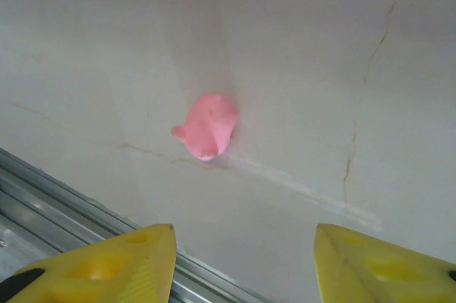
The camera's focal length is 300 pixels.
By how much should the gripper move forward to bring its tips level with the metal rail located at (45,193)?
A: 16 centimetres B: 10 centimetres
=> A
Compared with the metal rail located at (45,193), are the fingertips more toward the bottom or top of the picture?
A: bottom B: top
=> A
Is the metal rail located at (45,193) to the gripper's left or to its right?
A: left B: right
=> A
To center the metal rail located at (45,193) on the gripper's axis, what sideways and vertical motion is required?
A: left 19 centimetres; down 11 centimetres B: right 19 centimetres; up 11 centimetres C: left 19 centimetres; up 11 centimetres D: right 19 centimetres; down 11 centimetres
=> A
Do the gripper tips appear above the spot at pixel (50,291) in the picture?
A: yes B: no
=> A
